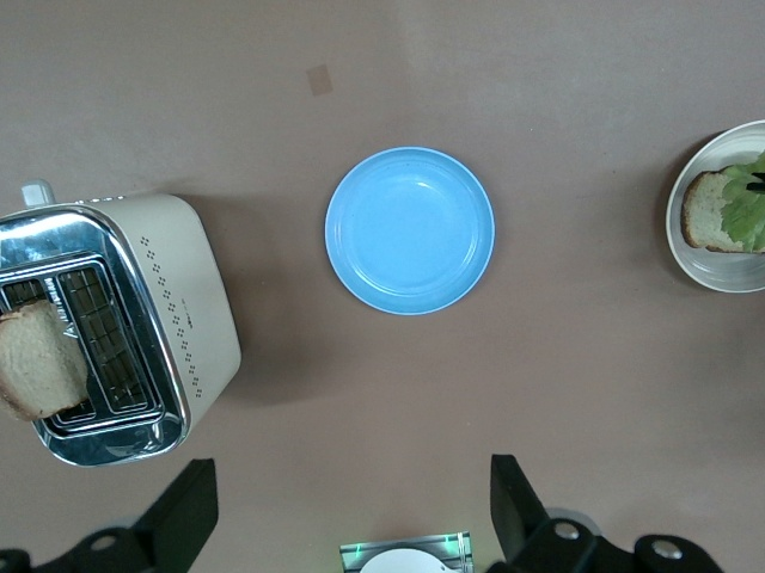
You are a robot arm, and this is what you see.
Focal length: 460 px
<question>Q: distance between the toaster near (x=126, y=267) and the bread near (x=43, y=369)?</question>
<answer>~0.120 m.</answer>
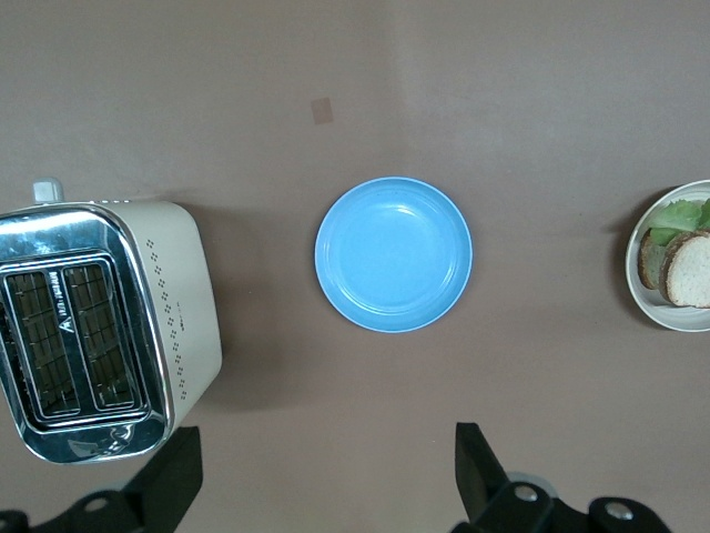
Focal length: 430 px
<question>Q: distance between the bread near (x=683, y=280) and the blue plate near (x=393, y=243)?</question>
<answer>~0.351 m.</answer>
